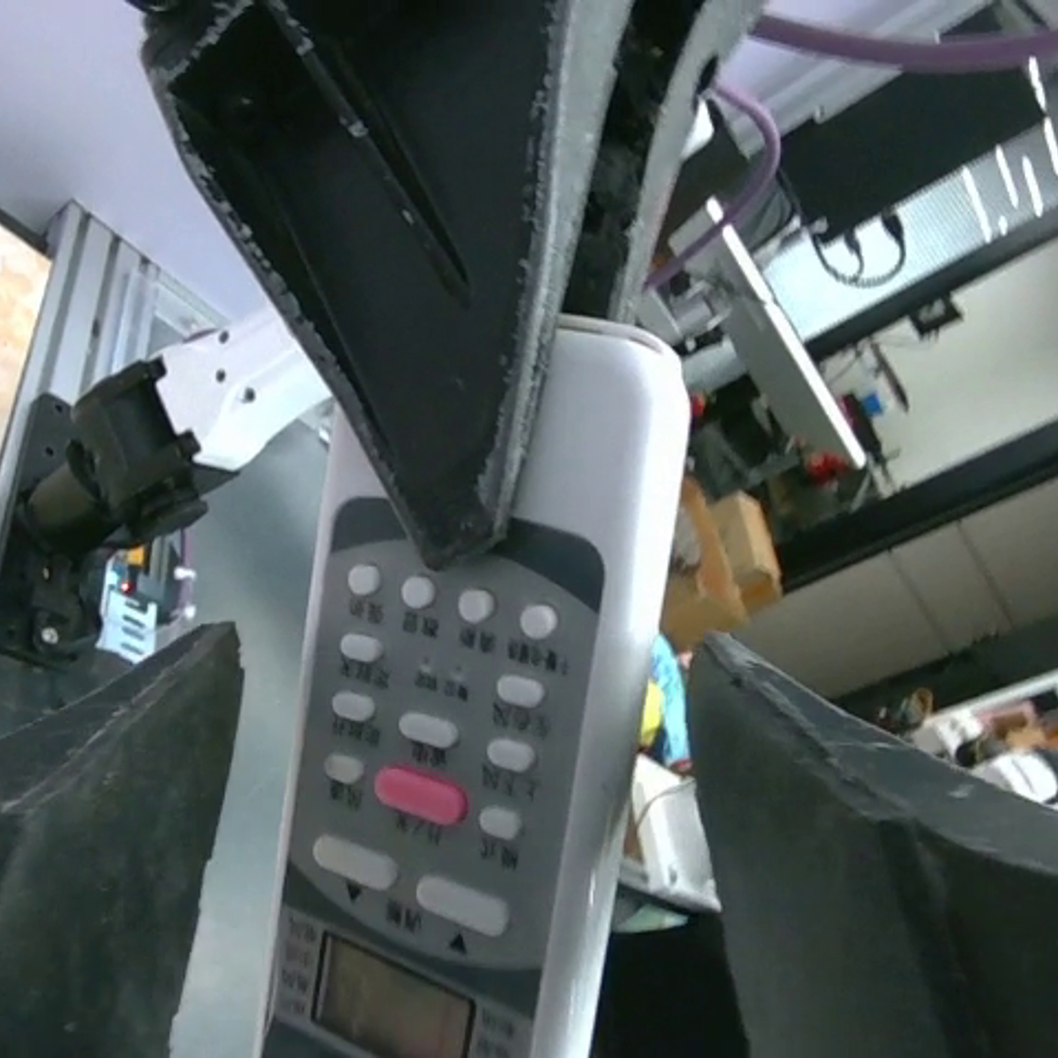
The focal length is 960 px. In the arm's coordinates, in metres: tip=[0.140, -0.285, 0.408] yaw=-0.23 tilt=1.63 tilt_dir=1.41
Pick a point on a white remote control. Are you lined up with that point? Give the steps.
White remote control: pixel (474, 662)
Spot straight below the gripper: (454, 652)
Error right in the picture ≈ -0.007 m, after correcting for the viewing angle (in raw pixels, the point is right of the landing spot)
Error up in the picture ≈ -0.011 m
Picture right, in the arm's axes = (cos(yaw), sin(yaw)) = (cos(-0.23), sin(-0.23)) = (0.974, -0.228)
Picture up, in the arm's axes = (-sin(yaw), cos(yaw)) = (0.228, 0.974)
Move = error right × picture right + error up × picture up = -0.007 × (0.974, -0.228) + (-0.011) × (0.228, 0.974) = (-0.009, -0.009) m
Goal = tip + move = (0.140, -0.285) + (-0.009, -0.009) = (0.131, -0.294) m
Distance to move = √((-0.009)² + (-0.009)²) = 0.013 m
Lined up (within 0.02 m)? 0.013 < 0.02, so yes
